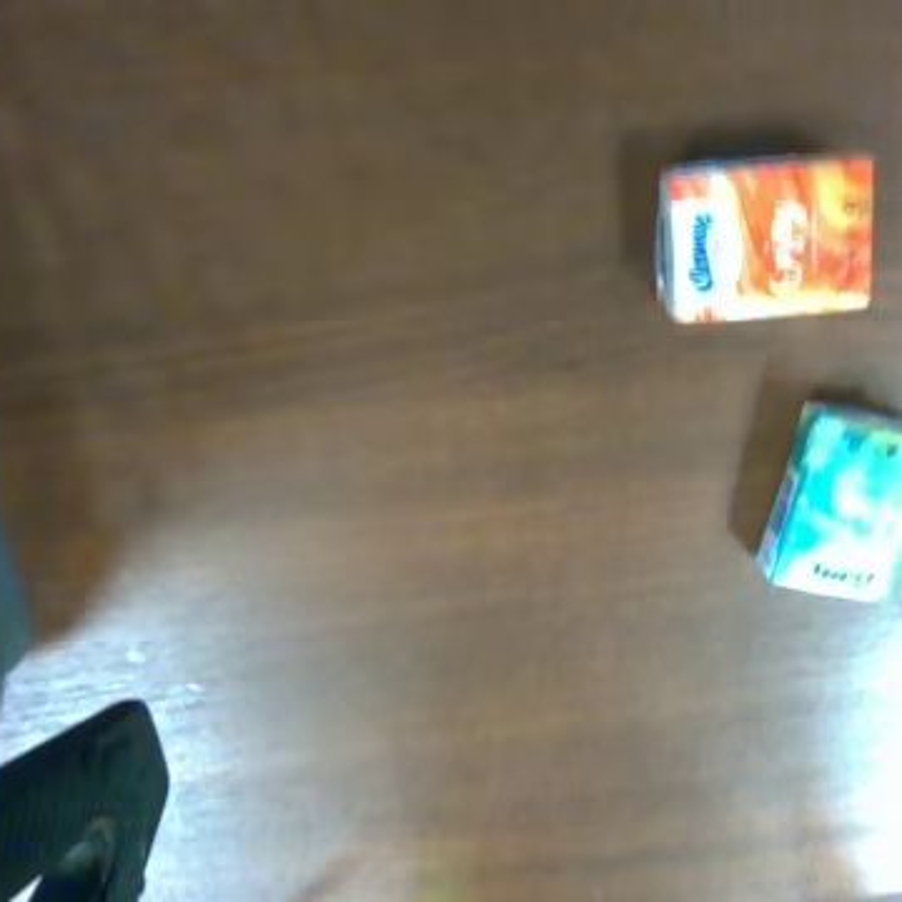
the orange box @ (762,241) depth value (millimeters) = 296
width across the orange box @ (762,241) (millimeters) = 78
